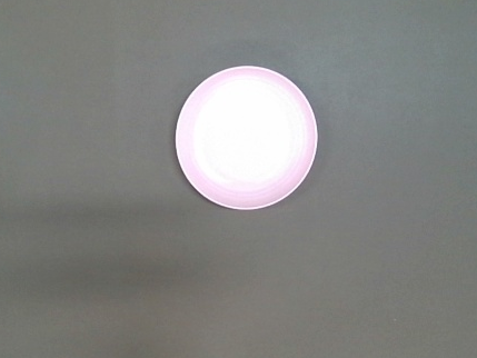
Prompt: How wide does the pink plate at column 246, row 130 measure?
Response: My estimate is 0.199 m.

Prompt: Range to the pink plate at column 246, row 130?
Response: About 0.613 m.

